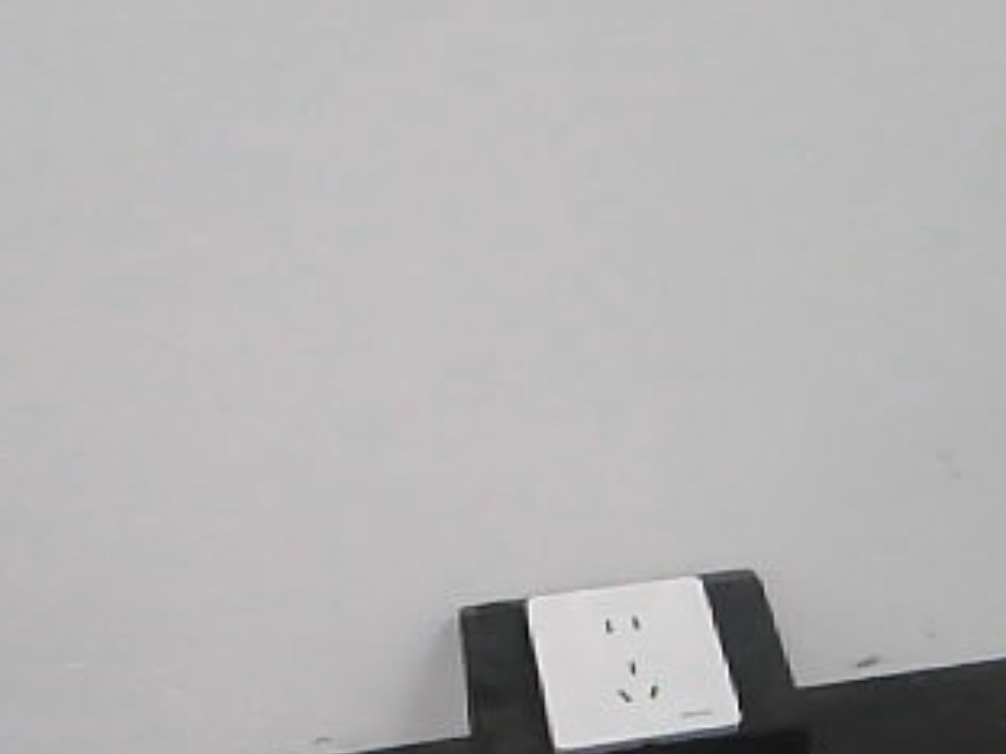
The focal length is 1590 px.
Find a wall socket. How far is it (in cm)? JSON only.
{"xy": [633, 662], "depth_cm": 72.7}
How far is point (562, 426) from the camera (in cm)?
74.4
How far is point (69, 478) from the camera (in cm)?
71.5
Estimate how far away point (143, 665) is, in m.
0.75
